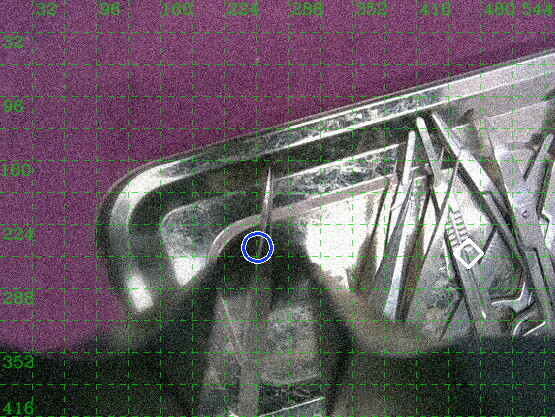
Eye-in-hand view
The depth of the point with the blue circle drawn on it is 15.3 centimetres.
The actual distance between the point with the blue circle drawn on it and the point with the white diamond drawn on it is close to 10.3 centimetres.
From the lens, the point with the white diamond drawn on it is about 16.3 centimetres away.
